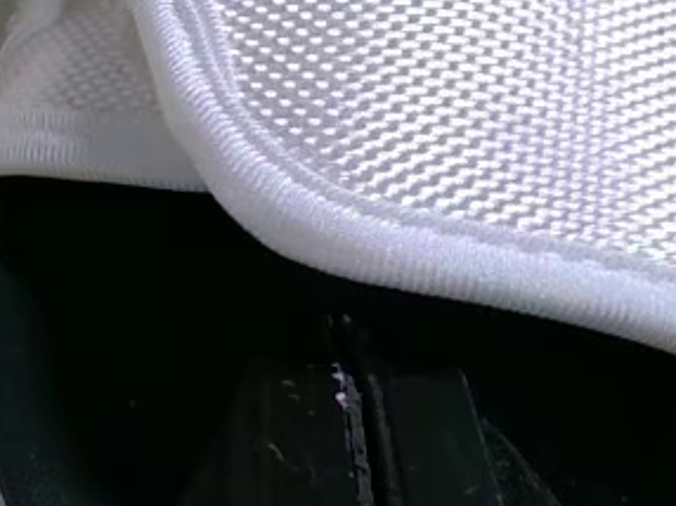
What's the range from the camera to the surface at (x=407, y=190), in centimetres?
Roughly 7.8 centimetres from the viewpoint.
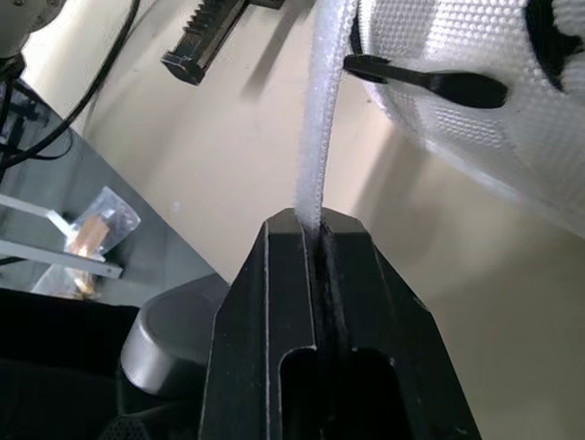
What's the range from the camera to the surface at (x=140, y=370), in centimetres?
Roughly 35.9 centimetres from the viewpoint.
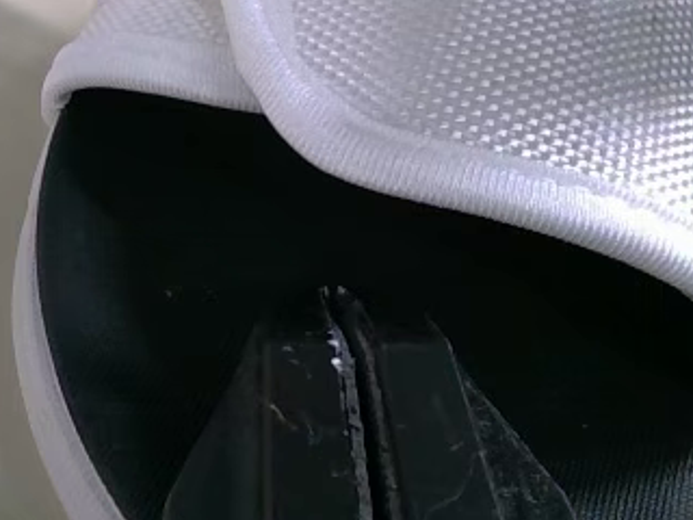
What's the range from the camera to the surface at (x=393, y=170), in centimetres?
Roughly 8.9 centimetres from the viewpoint.
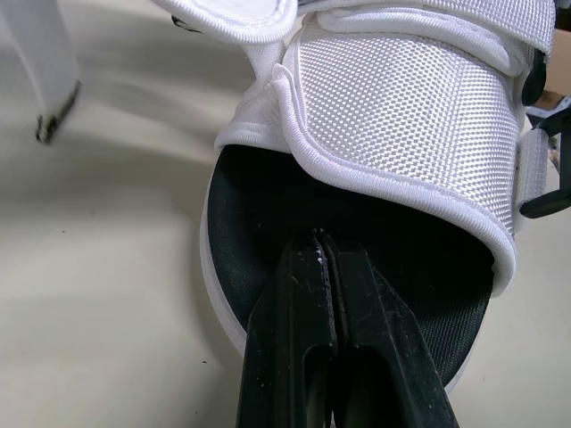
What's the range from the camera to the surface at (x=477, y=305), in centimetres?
Roughly 9.5 centimetres from the viewpoint.
